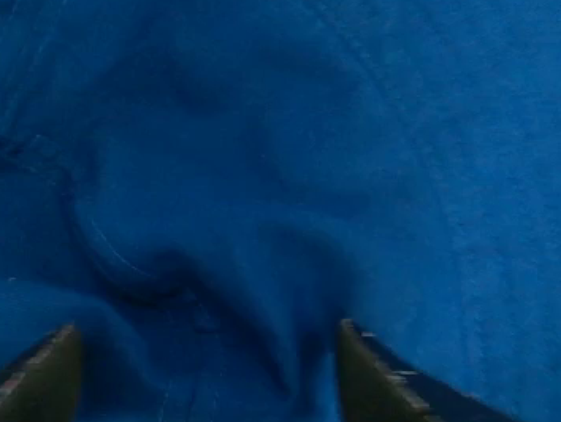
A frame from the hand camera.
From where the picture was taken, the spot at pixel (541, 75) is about 0.143 m away.
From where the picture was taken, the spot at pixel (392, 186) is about 0.144 m away.
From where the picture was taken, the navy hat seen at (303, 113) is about 0.145 m away.
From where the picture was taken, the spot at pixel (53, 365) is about 0.117 m away.
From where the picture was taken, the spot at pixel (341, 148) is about 0.145 m away.
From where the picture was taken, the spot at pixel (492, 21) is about 0.141 m away.
